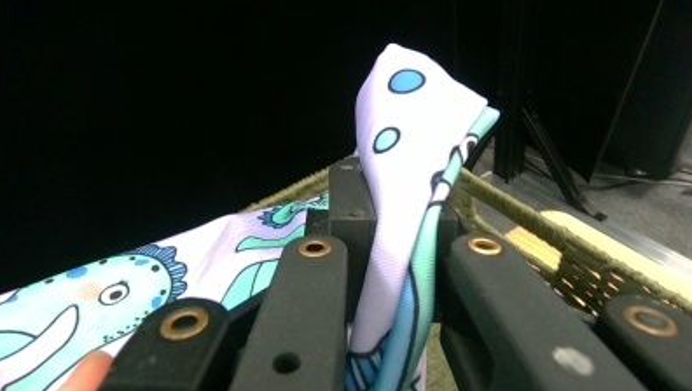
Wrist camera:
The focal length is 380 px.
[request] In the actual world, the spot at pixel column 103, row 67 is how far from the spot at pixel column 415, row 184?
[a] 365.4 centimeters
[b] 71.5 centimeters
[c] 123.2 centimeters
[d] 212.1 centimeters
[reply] [b]
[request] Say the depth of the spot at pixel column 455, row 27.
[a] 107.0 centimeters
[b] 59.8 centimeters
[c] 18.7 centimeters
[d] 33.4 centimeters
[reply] [a]
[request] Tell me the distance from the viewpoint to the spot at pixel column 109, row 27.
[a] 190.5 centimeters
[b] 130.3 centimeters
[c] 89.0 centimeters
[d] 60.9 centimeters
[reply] [d]
